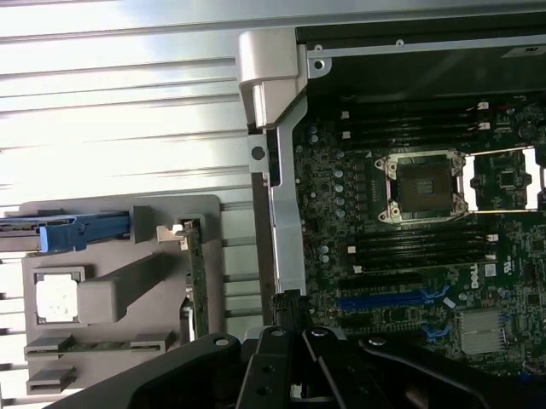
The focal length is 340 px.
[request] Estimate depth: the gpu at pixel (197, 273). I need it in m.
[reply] About 0.304 m.
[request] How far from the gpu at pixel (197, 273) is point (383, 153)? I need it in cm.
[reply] About 22.2 cm.
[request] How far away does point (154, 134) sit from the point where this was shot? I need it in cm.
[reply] About 36.7 cm.
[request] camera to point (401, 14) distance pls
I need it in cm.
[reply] About 36.3 cm.
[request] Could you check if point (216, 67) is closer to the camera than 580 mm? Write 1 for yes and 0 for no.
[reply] 1
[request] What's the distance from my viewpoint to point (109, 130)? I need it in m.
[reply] About 0.367 m.
